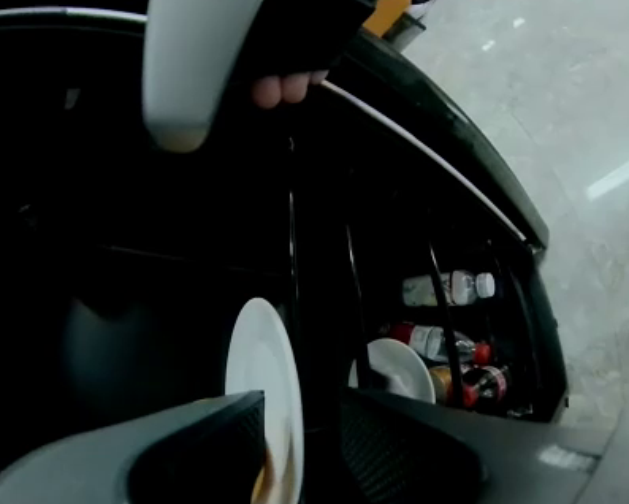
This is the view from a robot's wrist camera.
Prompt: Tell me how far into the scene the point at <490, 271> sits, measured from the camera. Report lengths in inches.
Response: 15.4 in

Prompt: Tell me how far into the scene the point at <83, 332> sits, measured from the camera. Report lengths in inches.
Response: 9.5 in

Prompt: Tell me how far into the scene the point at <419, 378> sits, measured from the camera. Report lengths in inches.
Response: 9.8 in

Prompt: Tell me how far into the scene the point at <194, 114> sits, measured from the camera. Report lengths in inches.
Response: 2.6 in

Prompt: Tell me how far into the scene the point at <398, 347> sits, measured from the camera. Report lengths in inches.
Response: 11.1 in

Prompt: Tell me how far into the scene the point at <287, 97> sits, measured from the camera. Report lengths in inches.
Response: 4.2 in

